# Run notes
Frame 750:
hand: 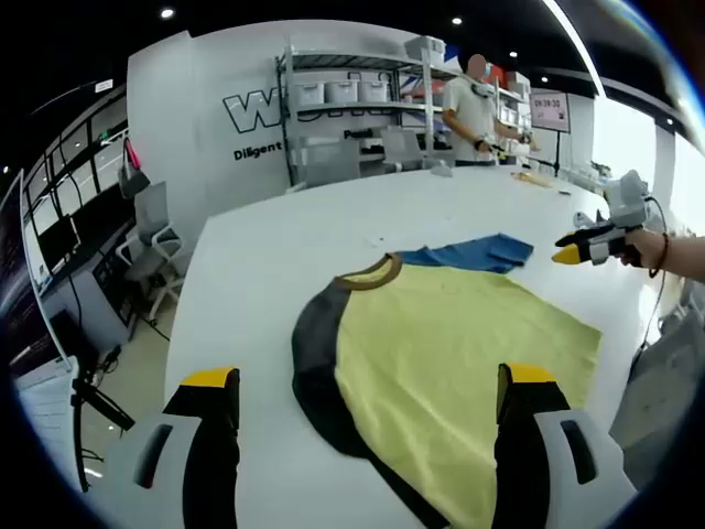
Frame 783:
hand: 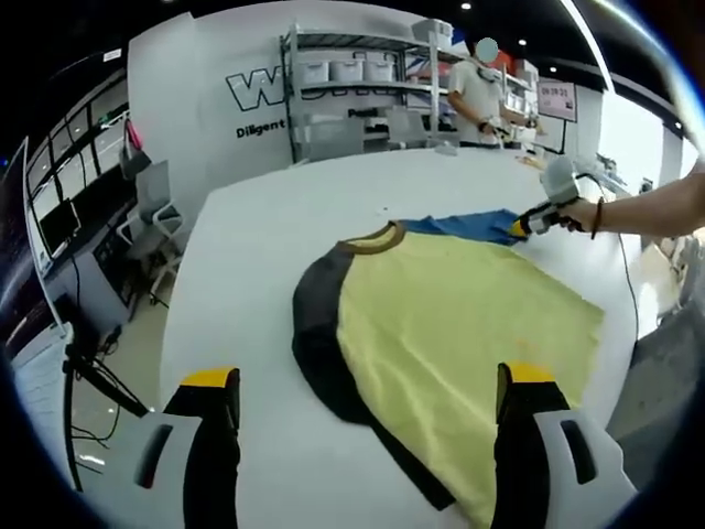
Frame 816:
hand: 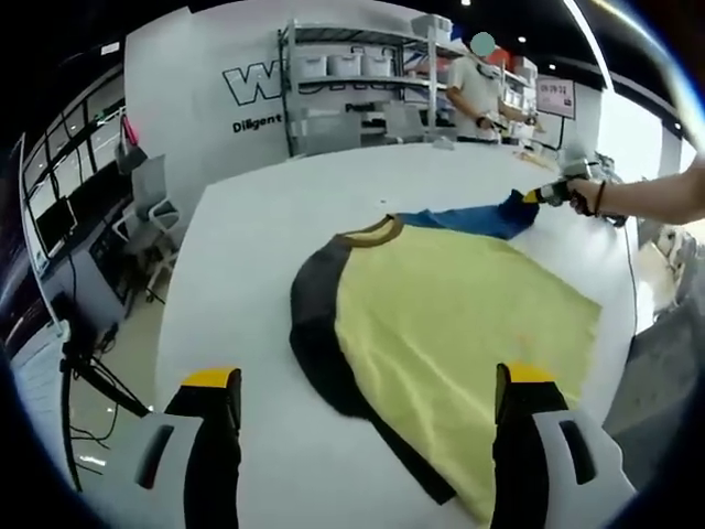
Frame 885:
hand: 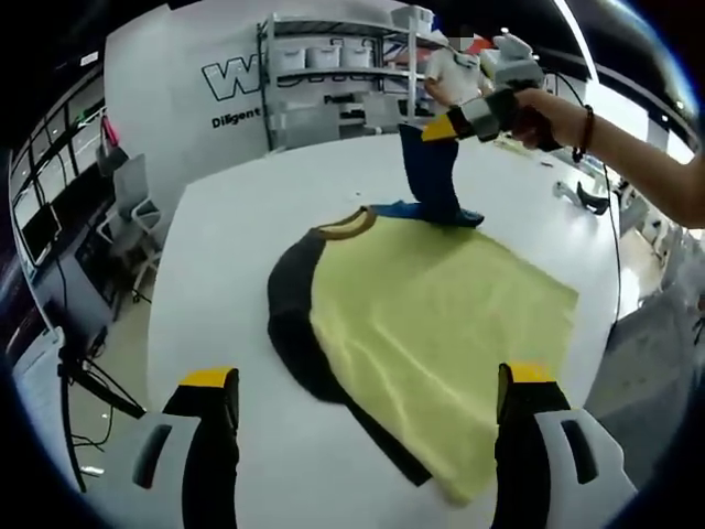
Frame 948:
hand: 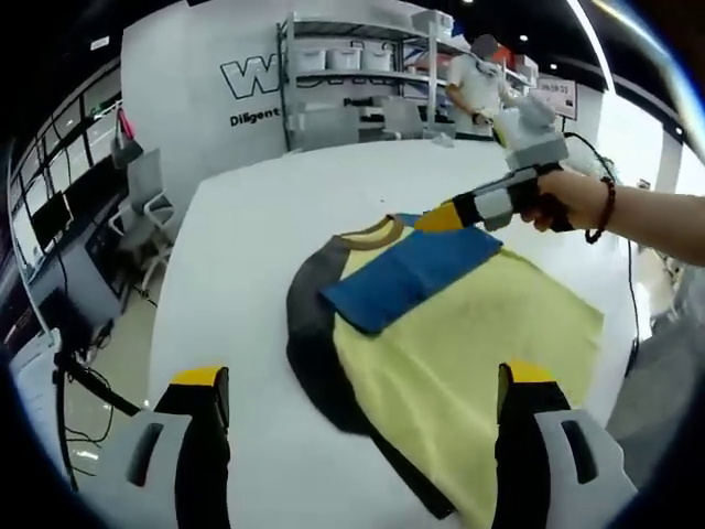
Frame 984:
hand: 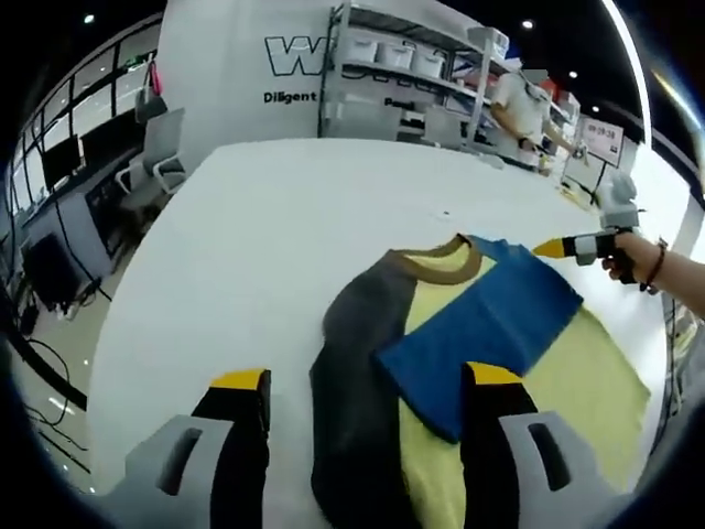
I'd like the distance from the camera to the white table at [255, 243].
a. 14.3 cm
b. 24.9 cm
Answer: b.
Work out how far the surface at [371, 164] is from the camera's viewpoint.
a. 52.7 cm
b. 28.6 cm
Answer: a.
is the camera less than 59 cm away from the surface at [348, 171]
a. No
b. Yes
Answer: b.
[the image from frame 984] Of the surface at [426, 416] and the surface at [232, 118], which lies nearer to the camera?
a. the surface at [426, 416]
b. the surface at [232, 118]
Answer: a.
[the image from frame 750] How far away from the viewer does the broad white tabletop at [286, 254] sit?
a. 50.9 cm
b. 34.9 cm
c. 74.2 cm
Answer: a.
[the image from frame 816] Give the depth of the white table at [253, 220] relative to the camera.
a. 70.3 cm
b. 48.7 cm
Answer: b.
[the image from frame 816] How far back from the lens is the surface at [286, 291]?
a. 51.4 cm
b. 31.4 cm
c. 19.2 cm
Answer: b.
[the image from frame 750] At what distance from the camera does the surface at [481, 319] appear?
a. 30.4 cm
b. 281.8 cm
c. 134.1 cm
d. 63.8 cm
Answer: a.
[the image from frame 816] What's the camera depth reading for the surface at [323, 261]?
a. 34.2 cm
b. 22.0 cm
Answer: a.
